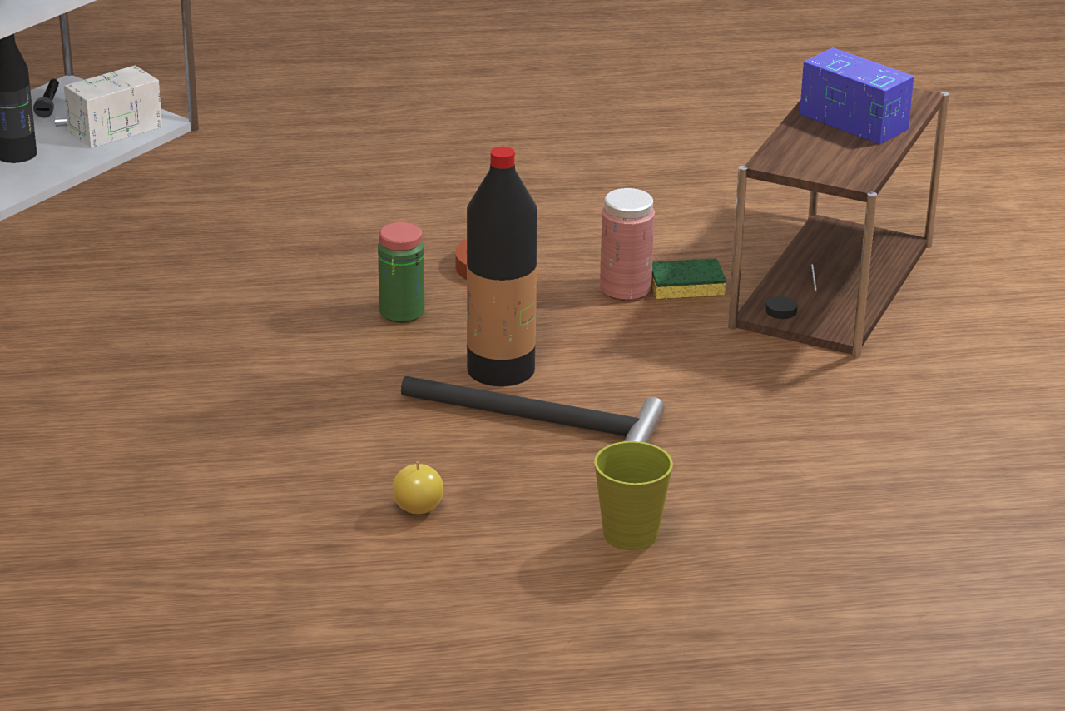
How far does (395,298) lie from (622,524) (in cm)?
58.5

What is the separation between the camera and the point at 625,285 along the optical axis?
3.17 meters

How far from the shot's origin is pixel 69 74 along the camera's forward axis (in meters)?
3.76

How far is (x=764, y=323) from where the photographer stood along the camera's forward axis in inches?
122.65

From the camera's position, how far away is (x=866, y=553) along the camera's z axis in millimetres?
2693

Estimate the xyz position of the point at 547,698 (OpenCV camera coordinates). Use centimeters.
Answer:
(1.5, 36.0, 246.3)

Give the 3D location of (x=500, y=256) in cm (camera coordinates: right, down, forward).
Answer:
(-4.0, -12.3, 289.7)

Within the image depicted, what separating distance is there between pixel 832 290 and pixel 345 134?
856mm

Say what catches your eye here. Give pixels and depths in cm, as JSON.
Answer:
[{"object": "jar", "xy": [401, 272], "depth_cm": 308.4}, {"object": "sponge", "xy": [687, 279], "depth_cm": 319.0}]

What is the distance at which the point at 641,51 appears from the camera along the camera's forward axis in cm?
391.3

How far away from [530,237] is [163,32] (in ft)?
4.21

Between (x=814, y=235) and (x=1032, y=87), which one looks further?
(x=1032, y=87)

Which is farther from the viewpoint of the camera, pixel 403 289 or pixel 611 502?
pixel 403 289

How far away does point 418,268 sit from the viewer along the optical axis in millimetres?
3094

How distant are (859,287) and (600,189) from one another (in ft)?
1.91

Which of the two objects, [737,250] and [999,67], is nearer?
[737,250]

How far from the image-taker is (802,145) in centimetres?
306.9

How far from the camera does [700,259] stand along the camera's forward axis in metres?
3.24
